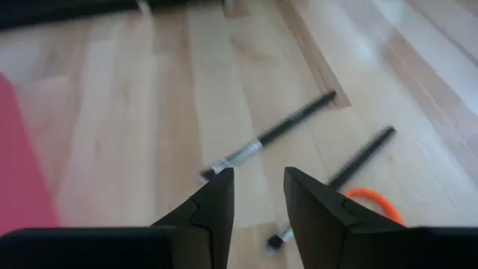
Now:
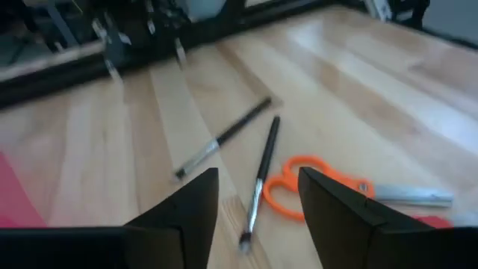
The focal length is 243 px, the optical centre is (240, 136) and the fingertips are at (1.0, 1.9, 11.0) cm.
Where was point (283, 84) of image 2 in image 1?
[353, 73]
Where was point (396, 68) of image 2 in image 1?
out of view
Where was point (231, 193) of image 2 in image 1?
[269, 219]
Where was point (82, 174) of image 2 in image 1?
[97, 142]
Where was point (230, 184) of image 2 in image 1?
[270, 205]
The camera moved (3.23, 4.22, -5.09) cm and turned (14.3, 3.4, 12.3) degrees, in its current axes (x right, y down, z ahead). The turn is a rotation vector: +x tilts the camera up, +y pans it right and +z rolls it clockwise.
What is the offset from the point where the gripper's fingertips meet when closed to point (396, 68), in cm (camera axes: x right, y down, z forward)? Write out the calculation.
Match in image 1: out of view, so can't triangulate
Depth by eye ≈ 27.8 cm
Right of the camera ≈ 18.1 cm
Down from the camera ≈ -7.9 cm
Offset = (right, down, depth) - fingertips = (18.1, -7.9, 27.8) - (1.0, 1.9, 11.0) = (17.1, -9.8, 16.8) cm
Between the fingers? no
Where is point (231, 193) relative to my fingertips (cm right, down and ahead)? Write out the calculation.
Match in image 1: (269, 219)
Lens distortion: small
Corrected for the turn = (269, 219) rotated by (-14.3, -3.4, -12.3) degrees = (283, 285)
Disparity in y = 285 - 193 = 92 px
Pixels from centre = 285 - 136 = 149 px
Depth = (focal length · move down - pixels from centre · move ahead) / disparity = (243 · 4.22 - 149 · (-5.09)) / 92 = (1025.46 - (-758.41)) / 92 = 1783.87 / 92 = 19.4 cm
Right of the camera = (x - centre x) · depth / focal length = (231 - 240) · 19.4 / 243 = -0.7 cm
Down from the camera = (y - centre y) · depth / focal length = (193 - 136) · 19.4 / 243 = 4.6 cm
Offset = (right, down, depth) - fingertips = (-0.7, 4.6, 19.4) - (1.0, 1.9, 11.0) = (-1.7, 2.7, 8.4) cm
Between the fingers? no
